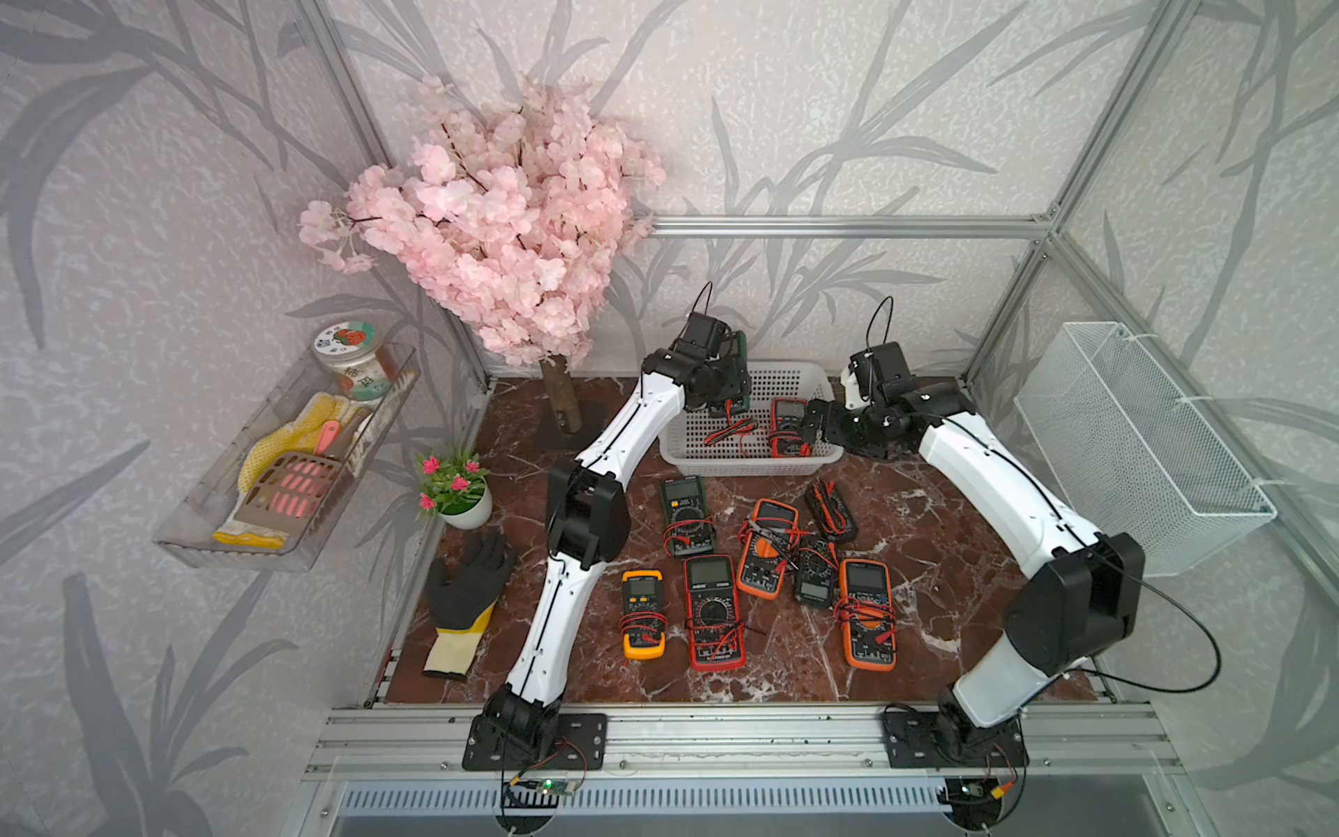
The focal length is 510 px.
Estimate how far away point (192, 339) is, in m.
0.57
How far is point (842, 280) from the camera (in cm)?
108.3
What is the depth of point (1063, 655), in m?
0.46
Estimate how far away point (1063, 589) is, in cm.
43.2
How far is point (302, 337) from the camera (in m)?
0.72
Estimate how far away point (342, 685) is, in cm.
80.8
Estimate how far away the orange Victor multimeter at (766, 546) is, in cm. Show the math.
Edges: (754, 594), (779, 499)
True span ≈ 17.7 cm
Span in pixels = sqrt((779 - 754)^2 + (594 - 499)^2) = 98 px
Depth = focal length * true span / span in pixels = 510 * 17.7 / 98 = 92.1 cm
